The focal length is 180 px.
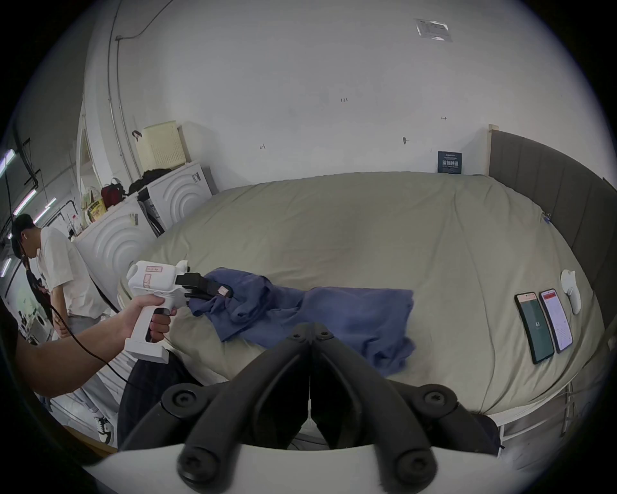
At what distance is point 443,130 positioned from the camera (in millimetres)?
741

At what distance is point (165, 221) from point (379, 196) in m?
1.359

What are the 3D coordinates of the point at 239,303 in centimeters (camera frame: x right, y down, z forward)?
(-12.7, 10.3, 31.0)

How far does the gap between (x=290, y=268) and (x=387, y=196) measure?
481mm

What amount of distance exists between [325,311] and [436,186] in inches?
29.77

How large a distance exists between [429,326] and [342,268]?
0.221 metres

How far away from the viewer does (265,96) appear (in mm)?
937

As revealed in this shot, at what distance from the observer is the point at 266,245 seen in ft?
1.769

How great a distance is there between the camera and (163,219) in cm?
102.6

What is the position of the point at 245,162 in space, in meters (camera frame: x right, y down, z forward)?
(-0.505, -0.679, 1.311)

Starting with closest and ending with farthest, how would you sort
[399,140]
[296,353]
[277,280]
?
[296,353], [277,280], [399,140]

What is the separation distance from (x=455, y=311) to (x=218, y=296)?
444 mm

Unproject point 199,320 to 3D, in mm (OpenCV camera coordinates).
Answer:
(-254, 169, 353)

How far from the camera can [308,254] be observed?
464 mm

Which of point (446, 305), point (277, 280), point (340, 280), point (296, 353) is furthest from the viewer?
point (277, 280)

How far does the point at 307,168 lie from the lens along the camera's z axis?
46.87 inches

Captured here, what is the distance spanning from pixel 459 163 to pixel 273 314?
1.309 m

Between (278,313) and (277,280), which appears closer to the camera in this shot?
(278,313)

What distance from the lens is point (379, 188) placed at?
728 millimetres

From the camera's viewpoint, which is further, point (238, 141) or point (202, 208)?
point (238, 141)

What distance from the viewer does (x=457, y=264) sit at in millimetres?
320

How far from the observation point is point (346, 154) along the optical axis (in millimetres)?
1056

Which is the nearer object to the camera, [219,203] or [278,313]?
[278,313]
